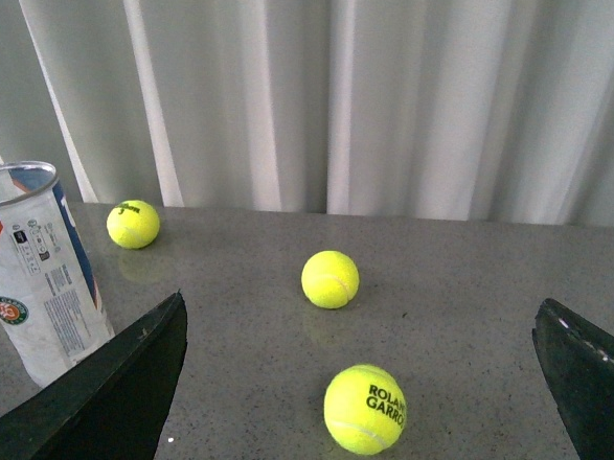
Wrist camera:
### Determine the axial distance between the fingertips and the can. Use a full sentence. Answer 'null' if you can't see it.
Looking down the gripper's axis, the fingertips are behind the can by 175 mm.

